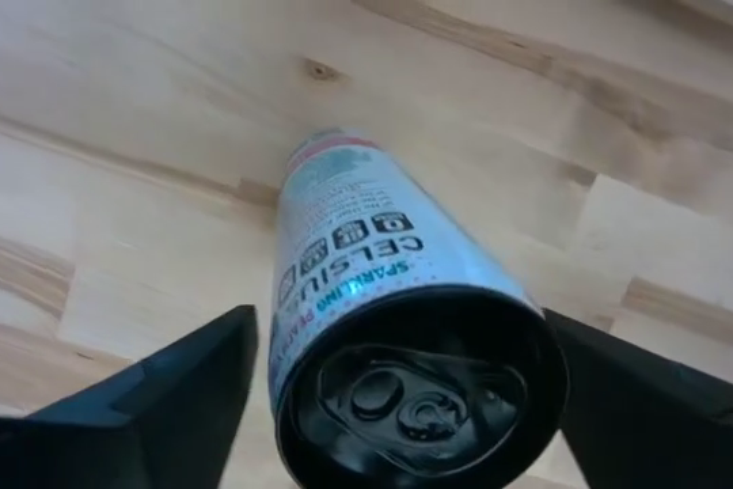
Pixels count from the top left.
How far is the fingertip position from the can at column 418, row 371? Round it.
About 2 cm.
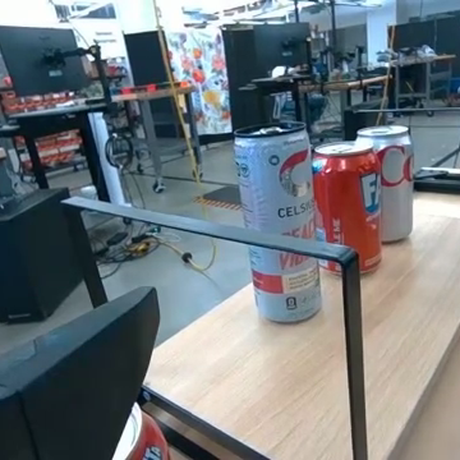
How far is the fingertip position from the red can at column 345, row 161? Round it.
About 28 cm.
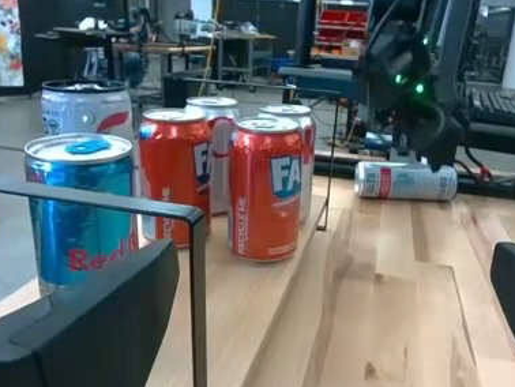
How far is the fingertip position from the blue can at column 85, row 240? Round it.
About 17 cm.
